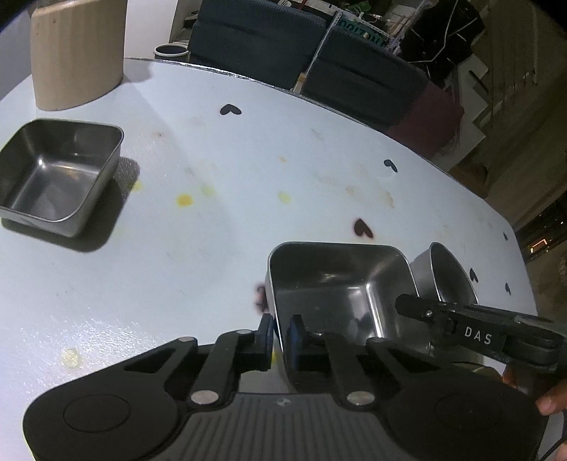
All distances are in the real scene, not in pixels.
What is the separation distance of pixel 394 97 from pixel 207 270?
0.873m

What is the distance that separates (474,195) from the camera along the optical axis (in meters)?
0.510

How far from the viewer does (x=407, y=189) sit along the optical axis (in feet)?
1.222

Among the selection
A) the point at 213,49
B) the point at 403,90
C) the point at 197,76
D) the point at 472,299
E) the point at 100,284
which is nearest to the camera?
the point at 100,284

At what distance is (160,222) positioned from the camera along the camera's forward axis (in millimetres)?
206

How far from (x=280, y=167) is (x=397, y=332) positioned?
8.23 inches

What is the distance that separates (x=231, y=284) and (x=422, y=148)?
2097mm

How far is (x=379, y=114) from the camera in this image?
784 mm

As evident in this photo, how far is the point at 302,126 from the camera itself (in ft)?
1.121

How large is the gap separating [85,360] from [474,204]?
0.704m

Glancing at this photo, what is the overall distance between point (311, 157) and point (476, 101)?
83.80 inches

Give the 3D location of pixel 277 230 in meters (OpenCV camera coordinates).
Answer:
(-0.005, -0.026, 0.247)

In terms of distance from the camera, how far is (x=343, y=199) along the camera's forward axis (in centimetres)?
30.1

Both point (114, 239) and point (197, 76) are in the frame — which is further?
point (197, 76)

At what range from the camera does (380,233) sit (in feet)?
0.983

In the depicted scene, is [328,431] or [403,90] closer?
[328,431]

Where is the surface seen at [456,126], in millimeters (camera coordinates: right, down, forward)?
(1370, -1042, 1563)

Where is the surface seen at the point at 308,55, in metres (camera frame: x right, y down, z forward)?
(0.071, -0.565, 0.575)

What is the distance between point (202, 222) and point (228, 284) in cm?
6.0

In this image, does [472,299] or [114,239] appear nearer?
[114,239]

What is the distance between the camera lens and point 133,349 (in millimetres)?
157

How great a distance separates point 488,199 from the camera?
2201mm

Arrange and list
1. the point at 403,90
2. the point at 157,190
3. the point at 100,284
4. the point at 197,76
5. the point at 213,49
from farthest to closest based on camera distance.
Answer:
the point at 403,90, the point at 213,49, the point at 197,76, the point at 157,190, the point at 100,284
